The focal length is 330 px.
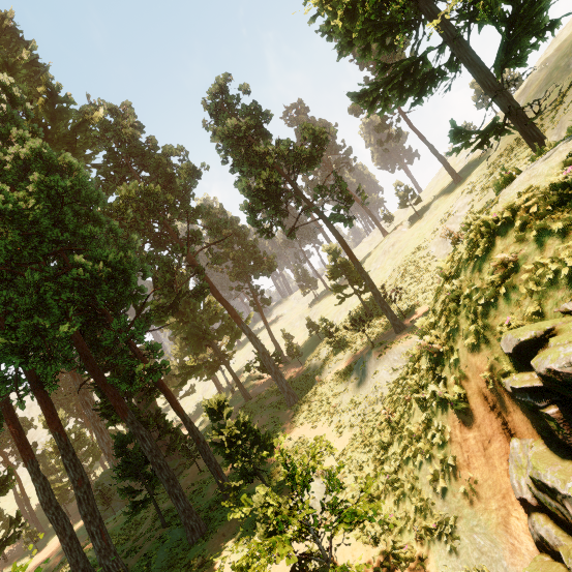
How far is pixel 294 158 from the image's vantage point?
2359 centimetres

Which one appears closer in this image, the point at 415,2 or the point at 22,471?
the point at 415,2

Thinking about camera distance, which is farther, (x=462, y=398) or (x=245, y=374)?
(x=245, y=374)

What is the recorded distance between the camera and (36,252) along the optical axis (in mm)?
19017

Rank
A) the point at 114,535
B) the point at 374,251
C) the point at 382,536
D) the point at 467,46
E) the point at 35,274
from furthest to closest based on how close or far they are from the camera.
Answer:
the point at 374,251, the point at 114,535, the point at 467,46, the point at 35,274, the point at 382,536

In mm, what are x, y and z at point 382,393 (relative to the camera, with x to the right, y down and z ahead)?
(5196, 5839, 17812)

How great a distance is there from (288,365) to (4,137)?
3528 cm

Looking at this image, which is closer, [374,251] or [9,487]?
[9,487]

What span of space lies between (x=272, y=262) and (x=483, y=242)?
1477 inches

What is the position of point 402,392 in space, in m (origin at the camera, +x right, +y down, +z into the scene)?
(4.87, 4.47, 13.77)

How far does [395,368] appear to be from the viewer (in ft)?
61.0

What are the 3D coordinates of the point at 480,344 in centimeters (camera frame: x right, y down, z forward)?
(473, 145, 811)

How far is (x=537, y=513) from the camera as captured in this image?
21.2ft

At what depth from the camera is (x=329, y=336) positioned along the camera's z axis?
1234 inches

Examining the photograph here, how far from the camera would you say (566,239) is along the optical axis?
649cm

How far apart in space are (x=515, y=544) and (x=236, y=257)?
38428mm

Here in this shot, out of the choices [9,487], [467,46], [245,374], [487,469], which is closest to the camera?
[487,469]

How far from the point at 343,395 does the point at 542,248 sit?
1728 cm

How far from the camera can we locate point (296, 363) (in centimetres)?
4228

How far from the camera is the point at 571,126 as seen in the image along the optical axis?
848 cm

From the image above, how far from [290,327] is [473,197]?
42.9m

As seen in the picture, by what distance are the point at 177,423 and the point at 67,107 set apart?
54673mm

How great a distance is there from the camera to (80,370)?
20.3 m
